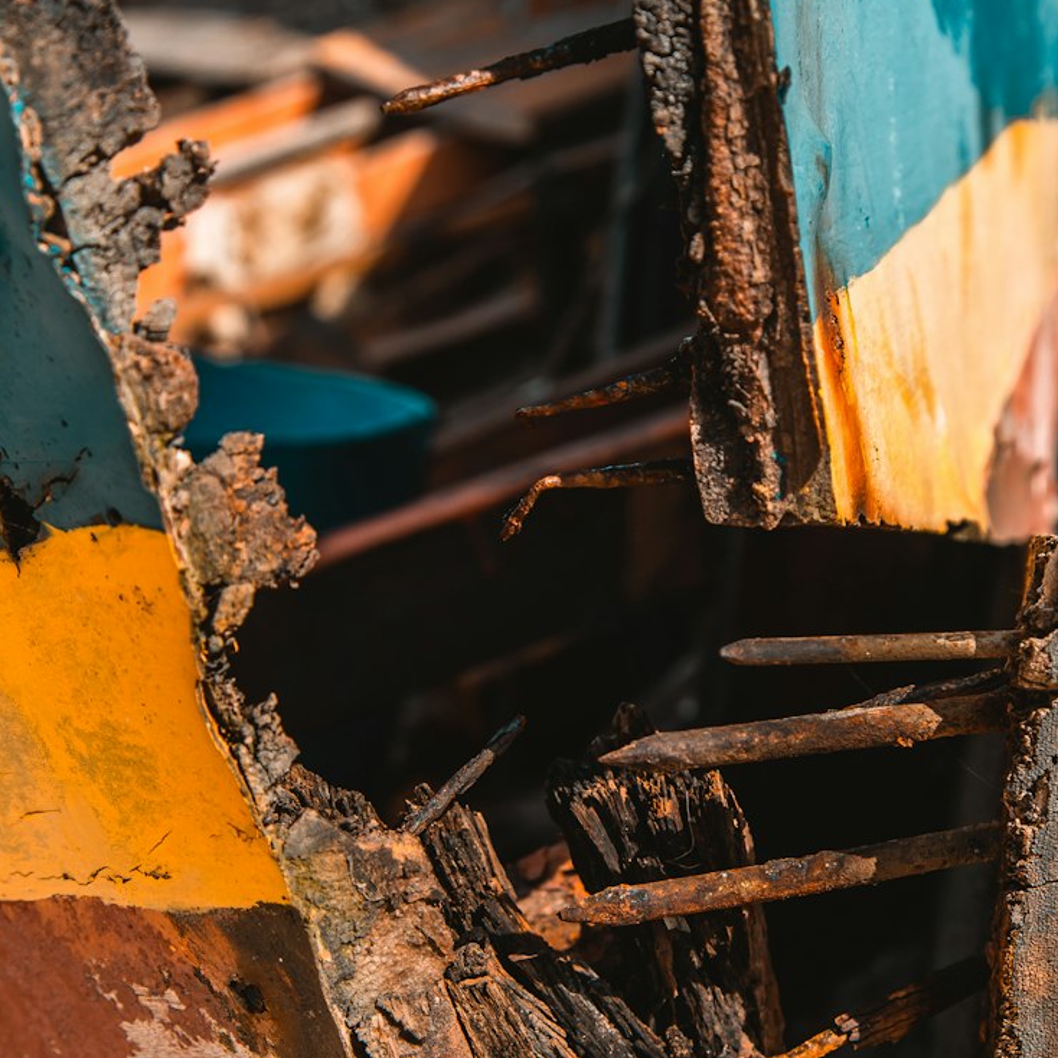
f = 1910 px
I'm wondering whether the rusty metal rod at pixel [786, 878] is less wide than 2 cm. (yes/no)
Yes

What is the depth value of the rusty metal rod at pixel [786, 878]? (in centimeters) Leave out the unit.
47.7

